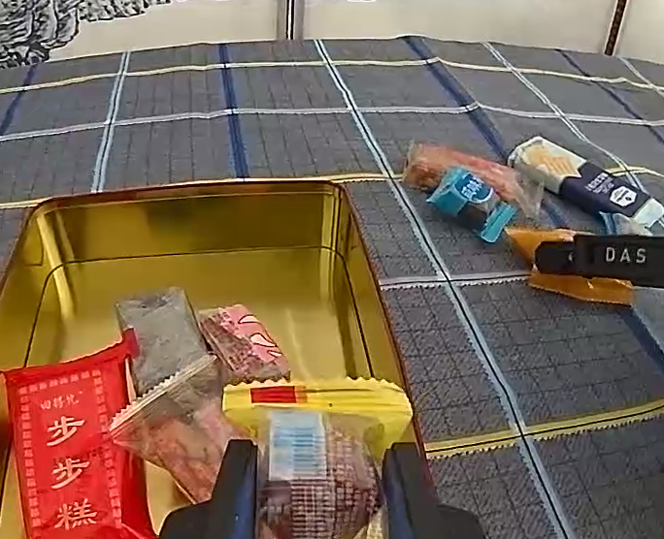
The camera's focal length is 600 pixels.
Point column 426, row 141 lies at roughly 19 in from the camera.
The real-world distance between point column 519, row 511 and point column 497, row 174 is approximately 10 in.
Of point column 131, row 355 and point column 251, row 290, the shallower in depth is point column 131, row 355.
